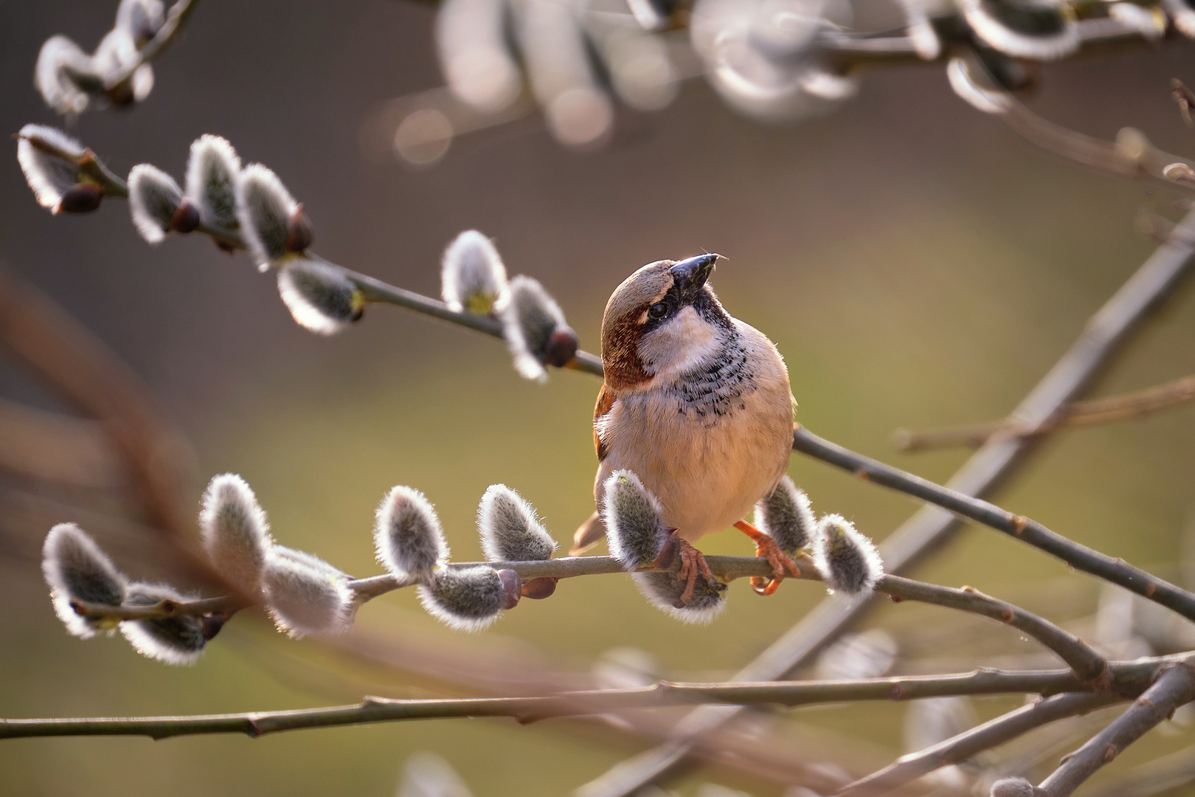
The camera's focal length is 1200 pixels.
How long is the grey furry bud @ (234, 530), measured along its longest visible side?
A. 6 millimetres B. 25 millimetres C. 12 millimetres
B
Give me a length estimate for the willow branch @ (717, 563).
A. 427 millimetres B. 63 millimetres C. 120 millimetres D. 226 millimetres
D
Not the length, the width: how wide is the grey furry bud @ (234, 530) in mm?
14 millimetres
If you measured straight from the willow branch @ (717, 563) to the grey furry bud @ (234, 530) with a ruler, what would you get?
A. 106 millimetres B. 56 millimetres C. 30 millimetres D. 198 millimetres
A
Report the depth value at the grey furry bud @ (234, 530).
A. 411 millimetres B. 249 millimetres C. 679 millimetres
B
